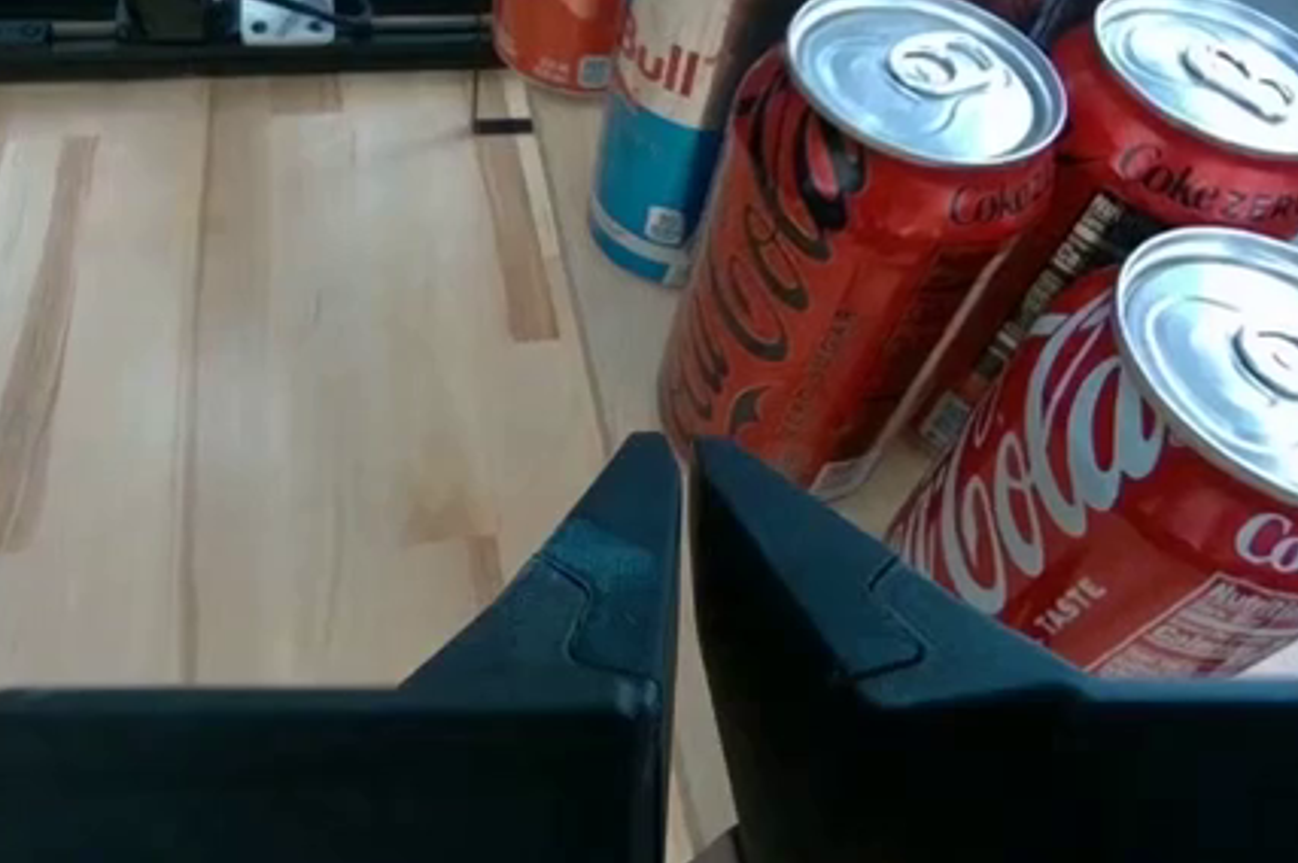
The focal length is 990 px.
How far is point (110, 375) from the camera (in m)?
0.427
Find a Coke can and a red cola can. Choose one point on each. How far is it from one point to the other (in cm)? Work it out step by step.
Coke can: pixel (1199, 478), depth ≈ 14.1 cm
Red cola can: pixel (901, 110), depth ≈ 17.9 cm
Gap in the image plane ≈ 6.8 cm
Depth gap = 17.9 − 14.1 = 3.8 cm
Straight-line distance = √(gap in the image plane² + depth gap²) = √(6.8² + 3.8²) = 7.8 cm
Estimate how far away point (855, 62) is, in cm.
18.7
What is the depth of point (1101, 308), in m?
0.158
